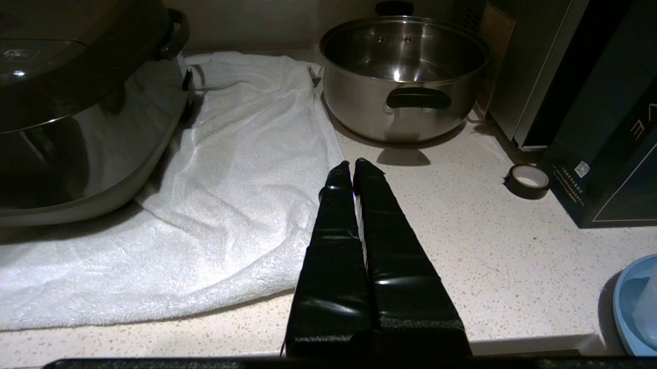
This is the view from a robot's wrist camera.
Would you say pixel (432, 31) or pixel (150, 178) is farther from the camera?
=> pixel (432, 31)
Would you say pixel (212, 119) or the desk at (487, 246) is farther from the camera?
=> pixel (212, 119)
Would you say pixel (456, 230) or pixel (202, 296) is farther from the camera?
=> pixel (456, 230)
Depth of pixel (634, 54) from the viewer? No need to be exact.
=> ~0.33 metres
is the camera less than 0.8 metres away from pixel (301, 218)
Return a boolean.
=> true
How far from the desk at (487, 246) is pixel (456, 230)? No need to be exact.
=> ~0.04 metres
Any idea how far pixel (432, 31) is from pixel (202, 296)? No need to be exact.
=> ~0.55 metres
